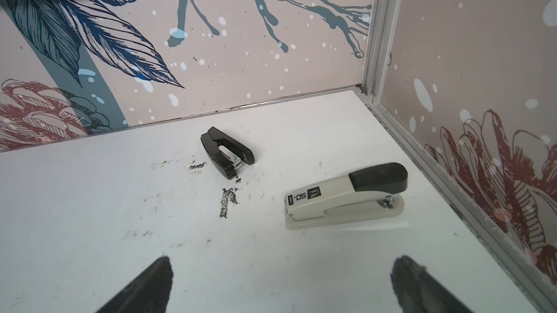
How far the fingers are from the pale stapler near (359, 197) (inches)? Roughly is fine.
7
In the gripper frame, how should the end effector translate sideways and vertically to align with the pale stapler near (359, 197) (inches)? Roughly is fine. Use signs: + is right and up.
[4, -3]
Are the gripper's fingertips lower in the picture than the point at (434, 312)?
no
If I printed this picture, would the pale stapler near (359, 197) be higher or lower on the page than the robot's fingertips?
higher
